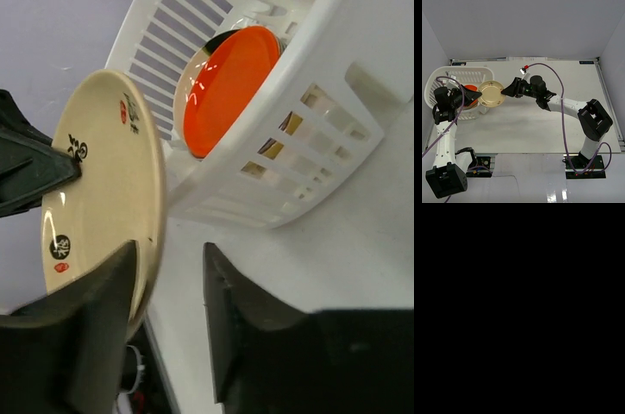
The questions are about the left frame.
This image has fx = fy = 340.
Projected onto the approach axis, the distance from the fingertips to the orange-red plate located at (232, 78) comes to 28.1 cm.
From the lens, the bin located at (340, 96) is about 23.4 cm away.
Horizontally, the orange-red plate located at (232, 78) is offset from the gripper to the right.
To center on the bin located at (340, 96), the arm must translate right.
